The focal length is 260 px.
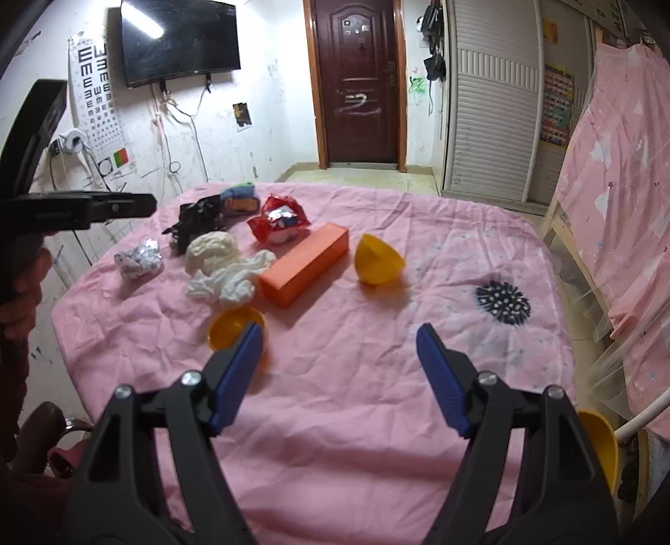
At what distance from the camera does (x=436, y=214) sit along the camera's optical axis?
0.908 ft

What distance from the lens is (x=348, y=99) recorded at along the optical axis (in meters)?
2.17

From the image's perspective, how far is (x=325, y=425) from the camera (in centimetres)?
11.7

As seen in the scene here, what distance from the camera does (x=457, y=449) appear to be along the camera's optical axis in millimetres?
98

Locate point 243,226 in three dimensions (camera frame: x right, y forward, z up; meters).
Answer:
(-0.117, 0.297, 0.046)

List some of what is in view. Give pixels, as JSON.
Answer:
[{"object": "dark red sleeve", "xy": [24, 494]}, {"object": "television", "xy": [179, 39]}]

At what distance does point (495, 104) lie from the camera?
1.33m

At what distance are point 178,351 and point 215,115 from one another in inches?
66.30

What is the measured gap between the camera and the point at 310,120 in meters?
2.32

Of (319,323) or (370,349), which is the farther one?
(319,323)

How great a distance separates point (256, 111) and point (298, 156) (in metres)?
0.87

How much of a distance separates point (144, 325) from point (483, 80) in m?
2.08

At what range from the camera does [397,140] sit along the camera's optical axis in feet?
7.64

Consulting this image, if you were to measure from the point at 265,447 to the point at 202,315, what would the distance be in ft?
0.40

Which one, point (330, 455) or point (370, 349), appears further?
point (370, 349)

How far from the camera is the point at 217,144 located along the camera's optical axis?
1409 mm

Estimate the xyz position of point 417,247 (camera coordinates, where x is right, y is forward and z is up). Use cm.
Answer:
(7.5, 24.0, 1.7)

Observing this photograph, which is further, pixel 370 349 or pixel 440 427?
pixel 370 349
